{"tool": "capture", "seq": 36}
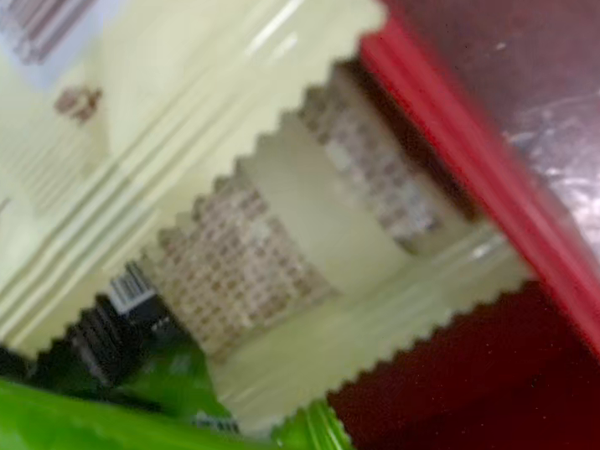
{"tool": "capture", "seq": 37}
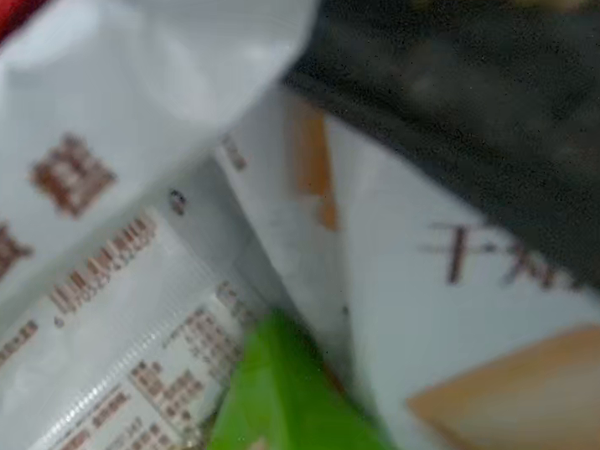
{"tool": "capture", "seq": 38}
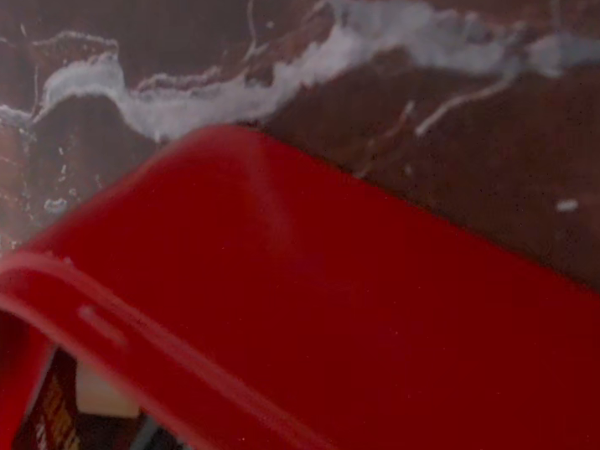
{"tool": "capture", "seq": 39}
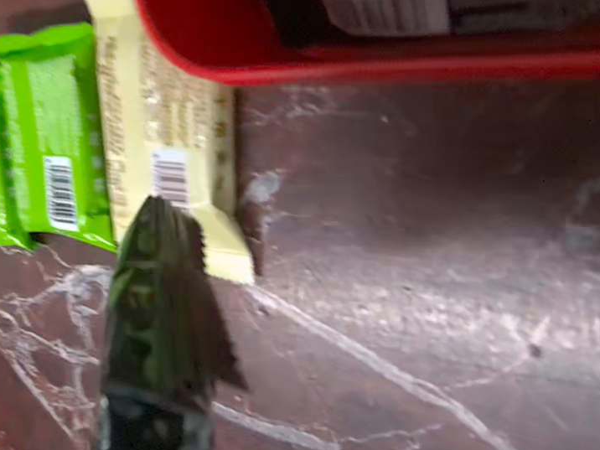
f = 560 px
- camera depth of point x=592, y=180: 15 cm
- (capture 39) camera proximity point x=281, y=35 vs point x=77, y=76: point x=281, y=35
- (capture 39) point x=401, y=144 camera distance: 16 cm
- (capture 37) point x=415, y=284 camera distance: 7 cm
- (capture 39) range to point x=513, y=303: 16 cm
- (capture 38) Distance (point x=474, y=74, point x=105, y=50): 7 cm
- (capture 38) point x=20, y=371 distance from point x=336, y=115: 7 cm
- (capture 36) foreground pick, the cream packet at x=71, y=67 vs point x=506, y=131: the cream packet at x=71, y=67
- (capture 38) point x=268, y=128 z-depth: 11 cm
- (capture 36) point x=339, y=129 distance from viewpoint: 8 cm
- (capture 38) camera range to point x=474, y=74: 10 cm
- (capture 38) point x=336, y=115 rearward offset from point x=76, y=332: 4 cm
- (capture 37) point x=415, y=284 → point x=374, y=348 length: 1 cm
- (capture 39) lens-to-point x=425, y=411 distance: 18 cm
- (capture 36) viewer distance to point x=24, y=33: 6 cm
